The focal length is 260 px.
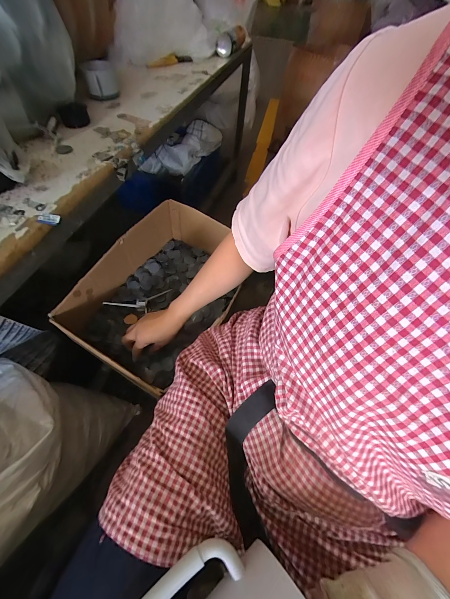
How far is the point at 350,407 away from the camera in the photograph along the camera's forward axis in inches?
7.45

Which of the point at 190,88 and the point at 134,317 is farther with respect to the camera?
the point at 190,88

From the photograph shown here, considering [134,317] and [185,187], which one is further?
[185,187]

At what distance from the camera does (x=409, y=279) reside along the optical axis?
0.498ft

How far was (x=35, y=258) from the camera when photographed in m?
0.424

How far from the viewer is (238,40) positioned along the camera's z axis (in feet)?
3.313

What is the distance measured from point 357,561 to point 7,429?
0.579m

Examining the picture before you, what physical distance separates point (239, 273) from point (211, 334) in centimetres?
12.5

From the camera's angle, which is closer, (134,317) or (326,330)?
(326,330)

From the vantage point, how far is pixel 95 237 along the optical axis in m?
1.216

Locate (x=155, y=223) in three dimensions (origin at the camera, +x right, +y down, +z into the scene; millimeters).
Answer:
(-195, -211, 712)

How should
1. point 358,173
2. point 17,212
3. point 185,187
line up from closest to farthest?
point 358,173
point 17,212
point 185,187

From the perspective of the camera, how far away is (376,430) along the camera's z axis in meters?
0.197

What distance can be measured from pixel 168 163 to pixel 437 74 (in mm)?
1285

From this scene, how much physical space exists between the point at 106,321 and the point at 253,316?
40.5 cm

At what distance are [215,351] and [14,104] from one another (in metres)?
0.644

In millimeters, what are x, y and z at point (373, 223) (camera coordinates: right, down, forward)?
(97, -50, 168)

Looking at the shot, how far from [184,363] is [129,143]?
20.61 inches

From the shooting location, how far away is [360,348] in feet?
0.573

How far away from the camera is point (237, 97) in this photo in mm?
1329

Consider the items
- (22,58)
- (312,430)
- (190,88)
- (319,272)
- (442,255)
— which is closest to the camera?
(442,255)

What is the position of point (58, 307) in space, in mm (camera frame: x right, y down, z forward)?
(-332, 16, 511)

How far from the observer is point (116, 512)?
28.3cm
